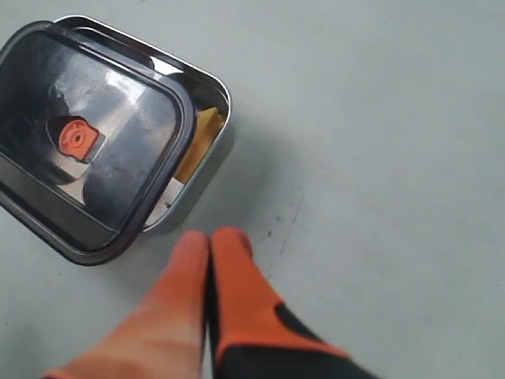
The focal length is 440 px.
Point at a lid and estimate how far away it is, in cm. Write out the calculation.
Position in the image: (74, 134)
Edges: (22, 221), (121, 54)
Apparent size = sqrt((121 - 22)**2 + (221 - 54)**2) = 194 px
Actual size ~ 15.5 cm
Depth = focal length * actual size / apparent size = 440 * 15.5 / 194 = 35.2 cm
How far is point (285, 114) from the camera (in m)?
0.405
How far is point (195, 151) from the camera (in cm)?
35.6
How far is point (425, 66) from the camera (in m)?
0.388
